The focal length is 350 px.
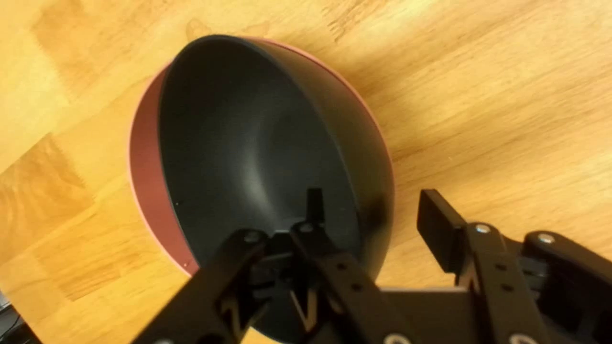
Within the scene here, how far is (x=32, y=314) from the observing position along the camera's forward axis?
0.43 m

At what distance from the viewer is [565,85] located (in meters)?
0.21

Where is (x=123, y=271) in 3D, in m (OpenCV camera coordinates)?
(-0.191, 0.102, 0.365)

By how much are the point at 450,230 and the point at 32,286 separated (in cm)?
48.7

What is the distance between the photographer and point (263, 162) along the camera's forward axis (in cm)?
24.9

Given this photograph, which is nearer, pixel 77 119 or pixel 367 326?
pixel 367 326

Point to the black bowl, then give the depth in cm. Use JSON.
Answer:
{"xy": [248, 124], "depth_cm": 23.4}

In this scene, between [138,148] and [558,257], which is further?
[138,148]

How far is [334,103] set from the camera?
0.460ft

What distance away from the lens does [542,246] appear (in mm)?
113

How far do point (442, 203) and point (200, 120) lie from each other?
146 mm

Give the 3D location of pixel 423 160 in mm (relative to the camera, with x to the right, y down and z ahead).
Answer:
(80, -9, 242)

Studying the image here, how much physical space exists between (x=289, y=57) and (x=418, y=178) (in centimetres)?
14.2

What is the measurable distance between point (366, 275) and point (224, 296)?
0.04 metres

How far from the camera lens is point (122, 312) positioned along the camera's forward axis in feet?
1.27

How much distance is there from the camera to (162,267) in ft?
1.14

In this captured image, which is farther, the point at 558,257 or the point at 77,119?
the point at 77,119

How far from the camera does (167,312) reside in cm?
8.5
